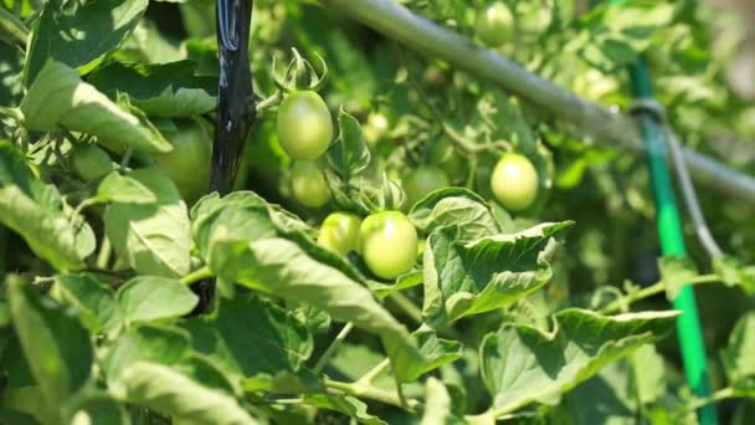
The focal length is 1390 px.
Q: Tell me the distance from the viewpoint to the wilted leaf located at <560, 353>. Report lengths in mm.
A: 719 millimetres
Q: How far from the camera would you say the green tomato located at <188, 159> is? Report lengths in mm.
A: 702 millimetres
Q: Which has the larger depth value, the green leaf located at <314, 290> or point <609, 59>?
A: point <609, 59>
Q: how far between the green tomato located at <188, 159> and the green leaf located at <314, 290>
Report lengths in mm.
A: 146 millimetres
Q: Which of point <503, 282> and point <477, 167> is at the greater distance from the camera?
A: point <477, 167>
Q: Would you say point <455, 174> lies more than 2000 millimetres from where the camera is? (yes/no)
A: no
Q: what's the real distance the wilted leaf located at <560, 353> to point <609, 59>
Report lengths in mm.
A: 277 millimetres
Q: Let me check the distance from point <503, 282> to point <477, 167>. Report lengths in mm.
A: 207 millimetres
